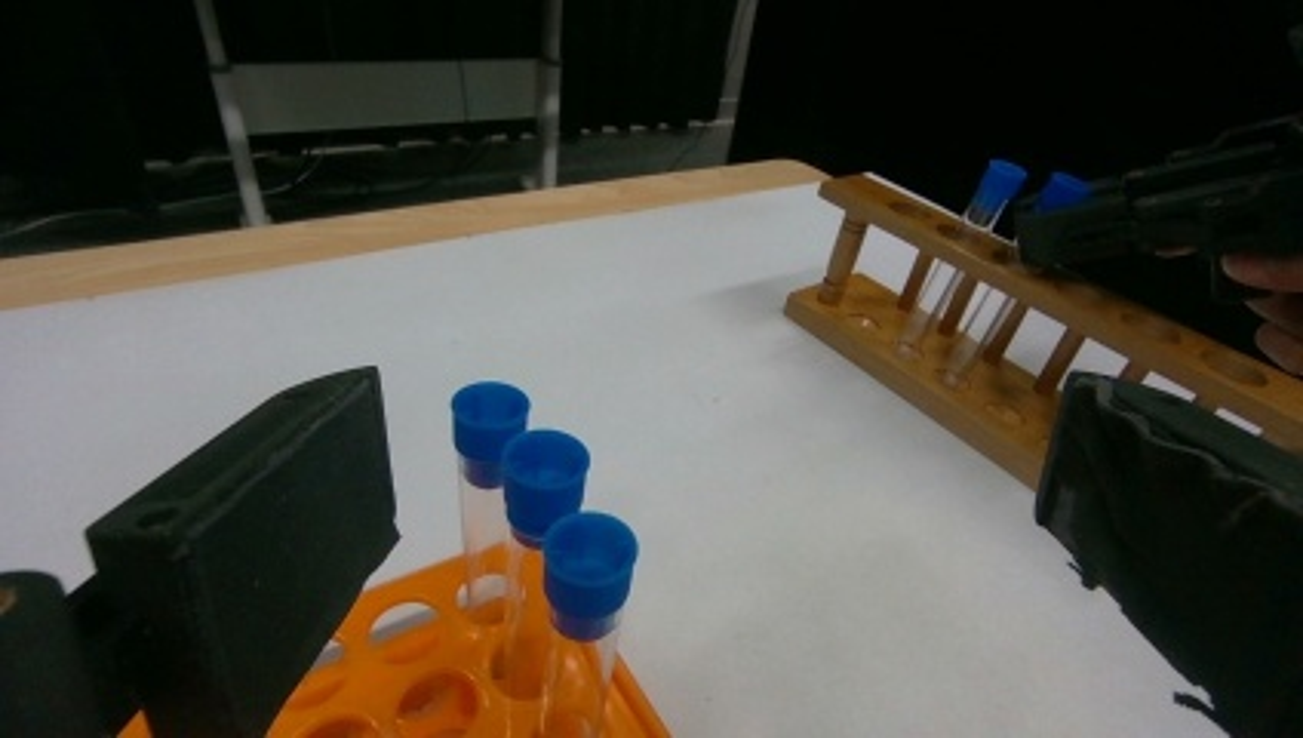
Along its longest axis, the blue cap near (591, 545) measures 2.2 cm.
